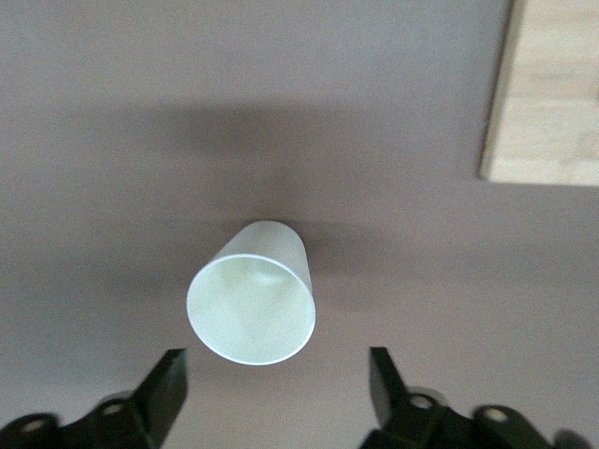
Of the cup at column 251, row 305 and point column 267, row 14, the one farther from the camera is the cup at column 251, row 305.
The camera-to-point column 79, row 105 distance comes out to 25.0 cm.
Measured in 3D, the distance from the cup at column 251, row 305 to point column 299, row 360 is 9.4 cm.
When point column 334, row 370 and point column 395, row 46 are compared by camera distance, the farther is point column 334, row 370.
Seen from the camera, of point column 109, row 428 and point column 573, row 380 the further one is point column 573, row 380.
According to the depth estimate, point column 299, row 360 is 32.4 cm from the camera.
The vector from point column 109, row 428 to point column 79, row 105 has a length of 23.0 cm.
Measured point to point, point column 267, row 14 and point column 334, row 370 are 28.6 cm apart.
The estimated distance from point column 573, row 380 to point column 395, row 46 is 32.0 cm.
